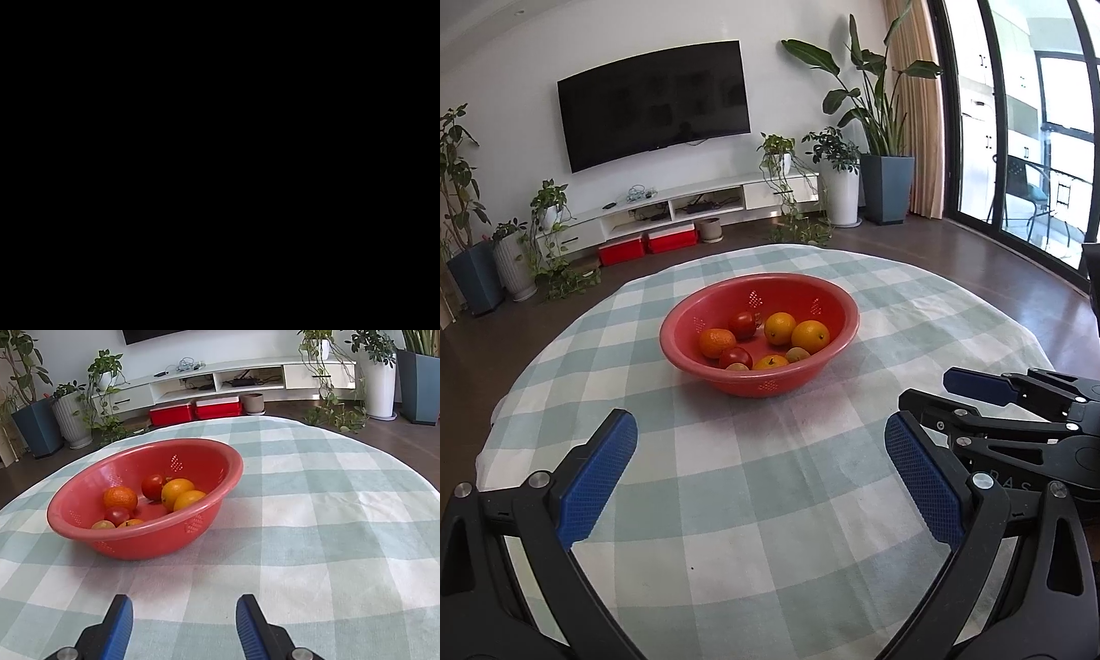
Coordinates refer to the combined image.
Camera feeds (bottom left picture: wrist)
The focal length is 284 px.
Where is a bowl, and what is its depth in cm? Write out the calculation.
Position in the image: (154, 543)
Edges: (55, 532), (243, 469)
Apparent span = √((243 − 55)² + (532 − 469)²) = 198 px
True span ≈ 16.4 cm
Depth = focal length × true span / apparent span = 284 × 16.4 / 198 = 23.5 cm
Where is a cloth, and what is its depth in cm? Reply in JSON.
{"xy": [321, 533], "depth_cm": 23.2}
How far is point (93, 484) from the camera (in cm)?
32.4
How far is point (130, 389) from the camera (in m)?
1.949
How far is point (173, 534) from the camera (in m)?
0.223
